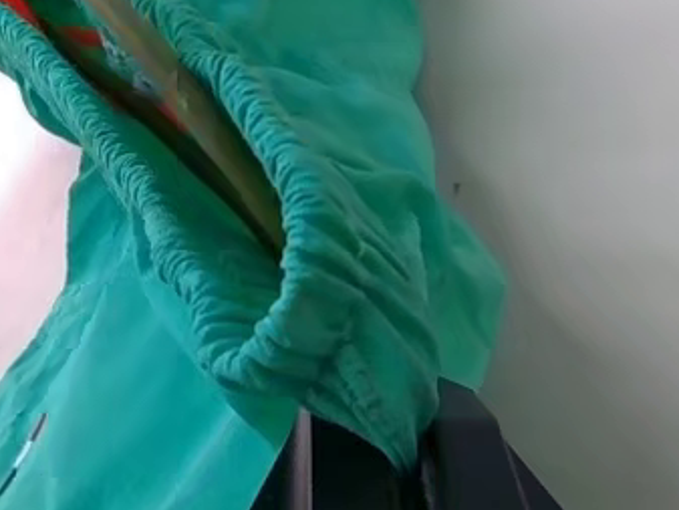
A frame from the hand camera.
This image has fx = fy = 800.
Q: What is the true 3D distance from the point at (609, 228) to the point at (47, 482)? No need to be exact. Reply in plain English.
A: Measured in 3D, the distance from the point at (609, 228) to the point at (47, 482) is 15 centimetres.
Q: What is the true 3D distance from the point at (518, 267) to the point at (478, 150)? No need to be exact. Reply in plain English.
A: Measured in 3D, the distance from the point at (518, 267) to the point at (478, 150) is 5 centimetres.
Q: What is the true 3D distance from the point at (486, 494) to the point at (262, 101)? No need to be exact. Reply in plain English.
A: Measured in 3D, the distance from the point at (486, 494) to the point at (262, 101) is 5 centimetres.
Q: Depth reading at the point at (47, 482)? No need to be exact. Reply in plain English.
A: The camera sees the point at (47, 482) at a depth of 19 centimetres.
